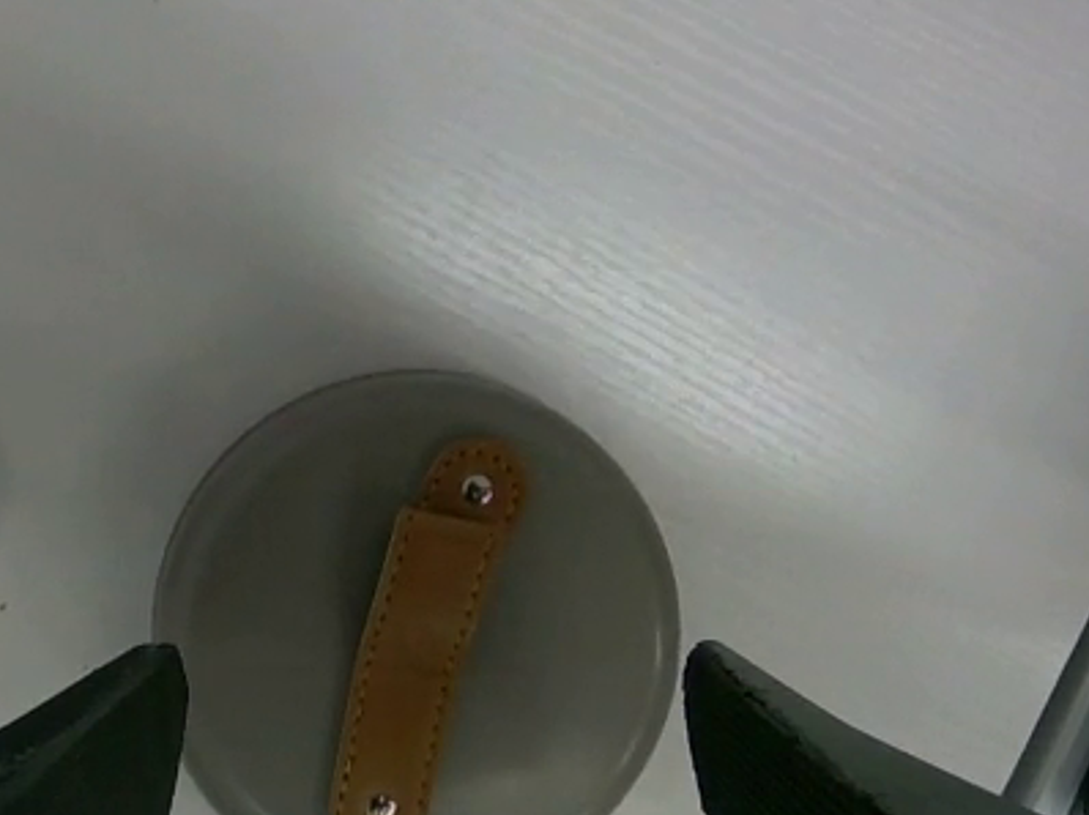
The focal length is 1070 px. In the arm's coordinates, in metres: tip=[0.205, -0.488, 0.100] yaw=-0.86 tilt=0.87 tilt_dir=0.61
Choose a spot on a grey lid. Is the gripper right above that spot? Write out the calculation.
Grey lid: at (280, 534)
Going straight down, the gripper lands at: (399, 637)
Offset right in the image ≈ -0.022 m
Offset up in the image ≈ 0.019 m
Image right, in the arm's axes = (cos(yaw), sin(yaw)) = (cos(-0.86), sin(-0.86)) = (0.652, -0.758)
Image up, in the arm's axes = (-sin(yaw), cos(yaw)) = (0.758, 0.652)
Move = offset right × image right + offset up × image up = -0.022 × (0.652, -0.758) + 0.019 × (0.758, 0.652) = (0.000, 0.029) m
Target = tip + move = (0.205, -0.488) + (0.000, 0.029) = (0.205, -0.459) m
Distance to move = √(0.000² + 0.029²) = 0.029 m
Lined up (within 0.02 m)? 0.029 ≥ 0.02, so no
